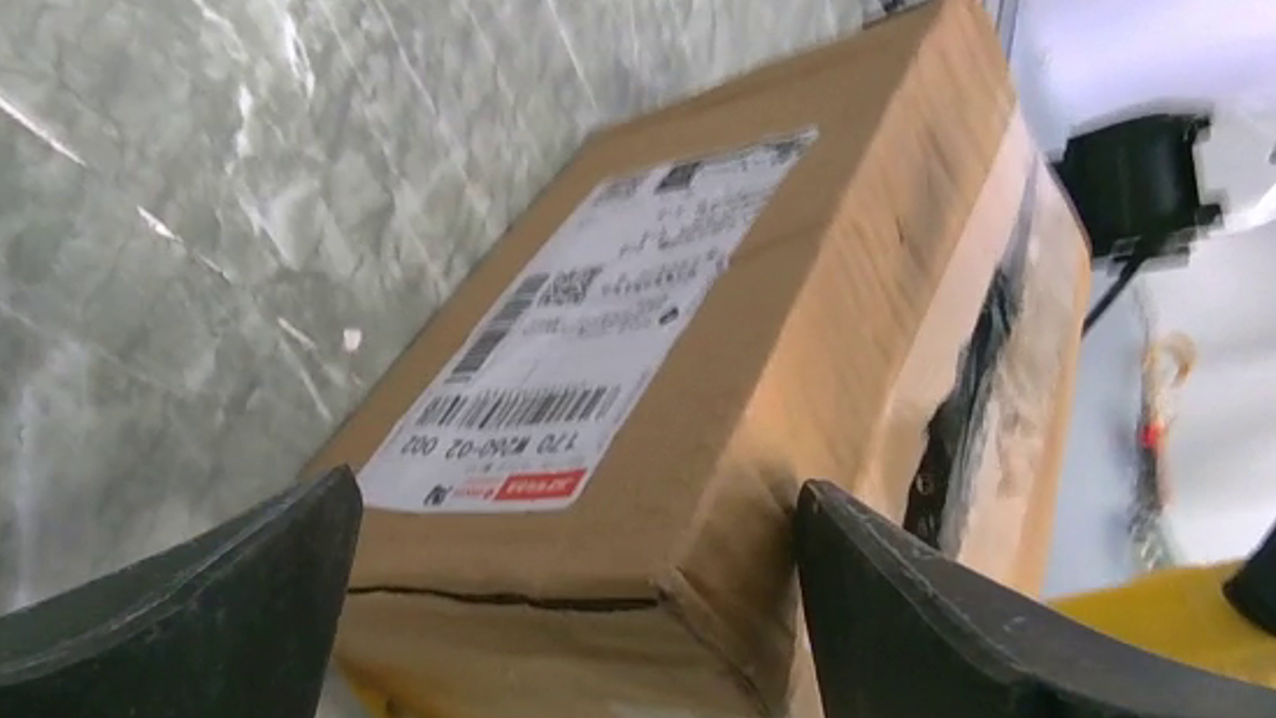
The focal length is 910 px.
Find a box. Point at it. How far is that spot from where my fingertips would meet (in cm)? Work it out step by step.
Where the fingertips would meet: pixel (572, 497), depth ~ 14.9 cm
Box: pixel (742, 303), depth ~ 17.0 cm
Forward = object depth - fingertip depth = 17.0 - 14.9 = 2.1 cm
Right of the fingertips ~ 3.1 cm
Down from the fingertips ~ -3.4 cm
Straight-line distance = sqrt(forward**2 + right**2 + down**2) = sqrt(2.1**2 + 3.1**2 + (-3.4)**2) = 5.1 cm
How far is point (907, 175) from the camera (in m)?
0.196
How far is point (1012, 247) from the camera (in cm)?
22.6
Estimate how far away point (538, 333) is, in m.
0.212
